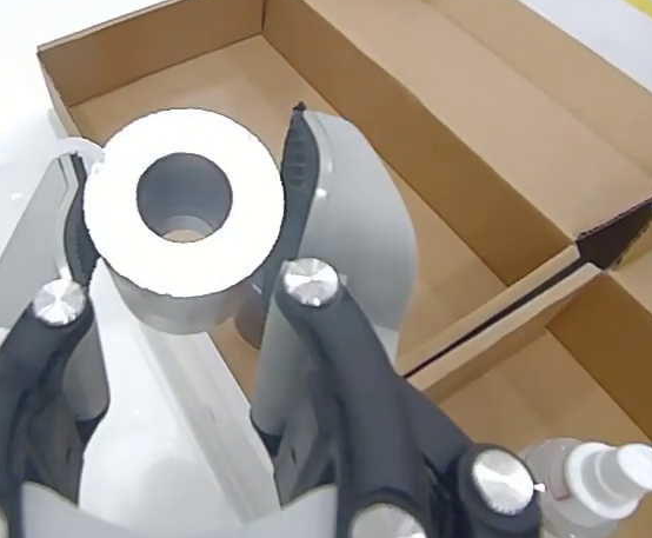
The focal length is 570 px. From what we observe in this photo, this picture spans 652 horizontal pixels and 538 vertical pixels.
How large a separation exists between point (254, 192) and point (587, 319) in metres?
0.304

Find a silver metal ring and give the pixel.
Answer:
(184, 211)

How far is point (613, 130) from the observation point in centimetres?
50.7

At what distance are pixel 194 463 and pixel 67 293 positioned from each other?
0.857 feet

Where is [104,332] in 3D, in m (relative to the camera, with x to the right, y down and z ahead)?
(-0.140, 0.043, 0.344)

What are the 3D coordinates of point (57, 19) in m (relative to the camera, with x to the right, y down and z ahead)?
(-0.255, -0.232, 0.467)

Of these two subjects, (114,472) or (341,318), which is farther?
(114,472)

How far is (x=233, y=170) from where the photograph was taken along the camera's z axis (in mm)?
112

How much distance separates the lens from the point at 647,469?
0.217m

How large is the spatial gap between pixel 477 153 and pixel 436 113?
0.127 ft

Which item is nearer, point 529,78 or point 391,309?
point 391,309

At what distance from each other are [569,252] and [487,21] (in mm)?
310

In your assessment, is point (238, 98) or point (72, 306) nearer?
point (72, 306)

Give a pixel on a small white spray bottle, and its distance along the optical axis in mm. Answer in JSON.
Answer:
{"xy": [591, 482], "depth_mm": 230}

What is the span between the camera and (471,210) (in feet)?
1.303

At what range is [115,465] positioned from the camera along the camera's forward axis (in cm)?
31.3

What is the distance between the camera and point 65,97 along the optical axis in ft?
1.333

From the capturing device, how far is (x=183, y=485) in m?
0.315

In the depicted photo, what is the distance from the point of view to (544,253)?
0.368 metres
